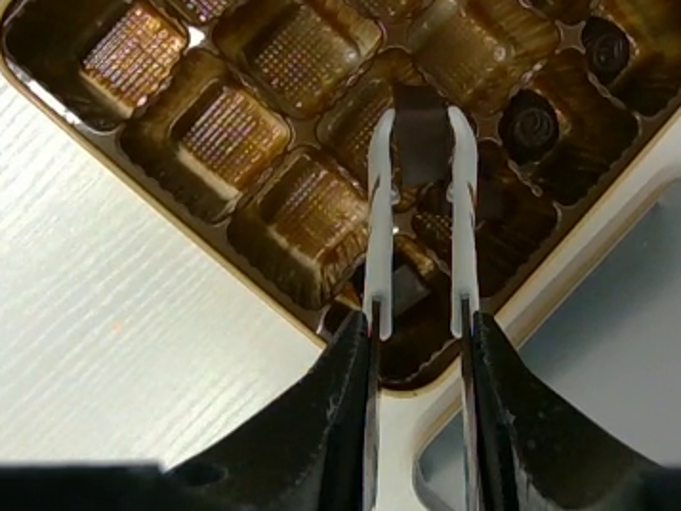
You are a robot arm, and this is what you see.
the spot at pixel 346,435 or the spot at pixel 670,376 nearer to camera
the spot at pixel 346,435

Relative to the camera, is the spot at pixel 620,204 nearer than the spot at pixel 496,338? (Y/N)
N

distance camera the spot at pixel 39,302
296 mm

